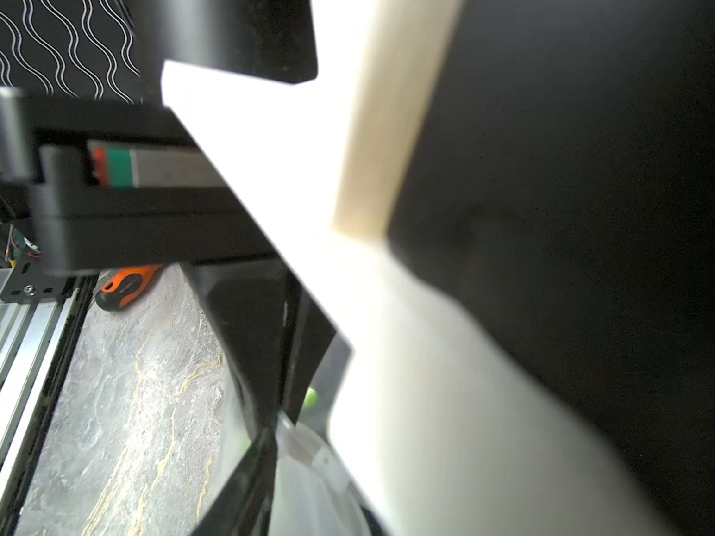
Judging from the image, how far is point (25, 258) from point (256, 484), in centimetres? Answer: About 50.7 centimetres.
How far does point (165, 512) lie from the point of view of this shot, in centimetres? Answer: Point (165, 512) sits about 27.7 centimetres away.
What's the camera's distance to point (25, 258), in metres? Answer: It's about 0.372 metres away.
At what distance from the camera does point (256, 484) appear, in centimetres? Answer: About 7.1 centimetres.
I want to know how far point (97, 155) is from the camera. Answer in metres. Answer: 0.053 metres.
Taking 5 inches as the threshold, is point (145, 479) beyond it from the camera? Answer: yes
